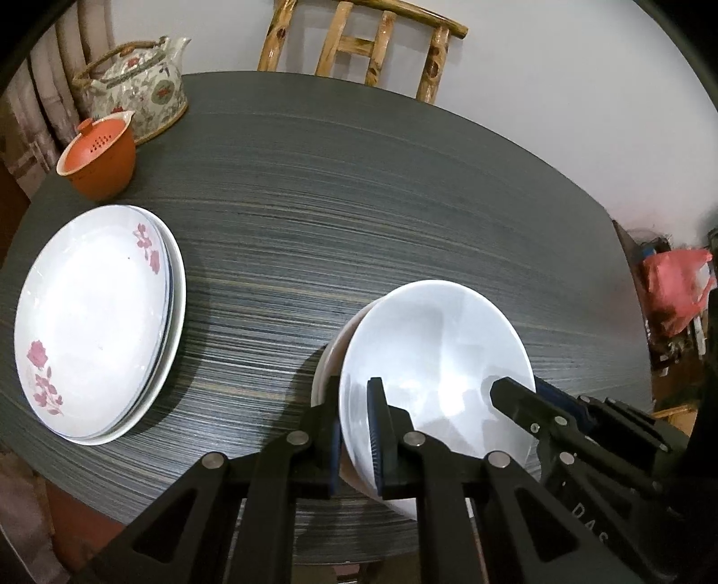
- the spot at pixel 475,249 depth (from camera): 26.3 centimetres
- the spot at pixel 378,530 z-depth: 15.5 centimetres
- the spot at pixel 304,430 depth estimate: 8.6 centimetres
- the spot at pixel 501,130 depth (from camera): 53.6 centimetres
- farther item, the spot at pixel 231,98 vs the spot at pixel 215,240: the spot at pixel 231,98
- estimated 3D distance, the spot at pixel 215,240 to the spot at pixel 174,424: 14.5 centimetres
